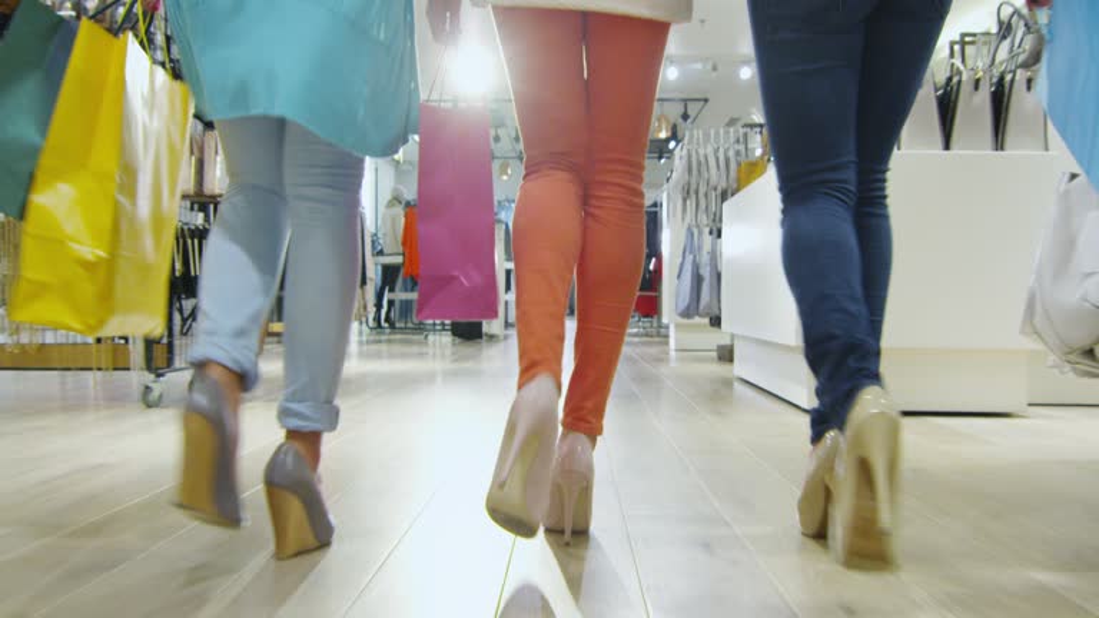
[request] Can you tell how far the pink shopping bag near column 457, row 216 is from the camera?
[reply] approximately 144.5 cm
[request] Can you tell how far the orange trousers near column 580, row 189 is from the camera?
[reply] approximately 137.7 cm
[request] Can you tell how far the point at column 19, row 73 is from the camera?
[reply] approximately 152.3 cm
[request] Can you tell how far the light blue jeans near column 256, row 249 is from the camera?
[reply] approximately 130.9 cm
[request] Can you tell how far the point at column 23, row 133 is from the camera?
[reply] approximately 148.6 cm
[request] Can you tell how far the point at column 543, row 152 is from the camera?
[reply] approximately 135.6 cm
